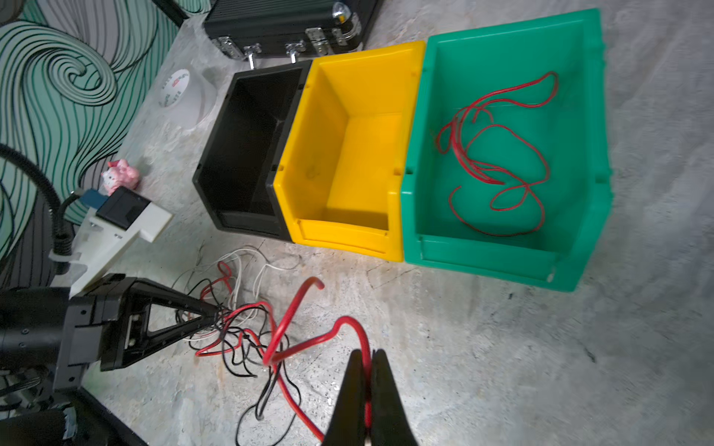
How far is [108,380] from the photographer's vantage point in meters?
0.34

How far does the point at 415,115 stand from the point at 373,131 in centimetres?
11.3

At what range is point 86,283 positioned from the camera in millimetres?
203

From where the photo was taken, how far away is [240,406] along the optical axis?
0.861 feet

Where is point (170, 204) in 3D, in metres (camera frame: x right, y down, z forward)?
(-0.325, -0.023, 0.414)

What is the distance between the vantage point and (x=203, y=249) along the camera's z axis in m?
0.35

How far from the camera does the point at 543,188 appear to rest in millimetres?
219

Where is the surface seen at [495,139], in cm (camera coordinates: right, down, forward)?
(12.6, -7.4, 24.7)

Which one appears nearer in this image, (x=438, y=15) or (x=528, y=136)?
(x=528, y=136)

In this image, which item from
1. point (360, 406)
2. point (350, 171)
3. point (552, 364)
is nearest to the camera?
point (360, 406)

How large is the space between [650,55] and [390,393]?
1.132 feet

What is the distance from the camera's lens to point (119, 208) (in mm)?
216

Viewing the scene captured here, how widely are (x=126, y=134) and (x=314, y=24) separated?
0.57 m

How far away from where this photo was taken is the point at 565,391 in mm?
179

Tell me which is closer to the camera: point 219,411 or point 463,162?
point 463,162

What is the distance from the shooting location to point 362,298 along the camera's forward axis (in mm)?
251

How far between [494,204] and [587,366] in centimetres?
12.8
